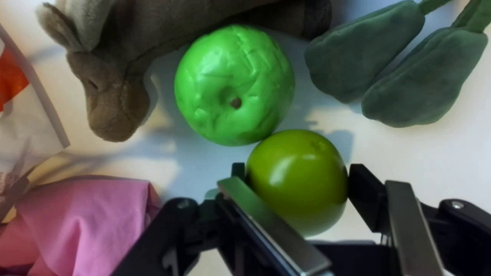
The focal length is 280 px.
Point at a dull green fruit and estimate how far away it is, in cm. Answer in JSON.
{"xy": [297, 180], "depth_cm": 14.5}
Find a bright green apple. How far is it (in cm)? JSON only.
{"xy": [234, 82], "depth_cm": 16.7}
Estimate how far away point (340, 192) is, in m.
0.15
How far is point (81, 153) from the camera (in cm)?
23.8
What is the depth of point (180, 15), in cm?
16.4
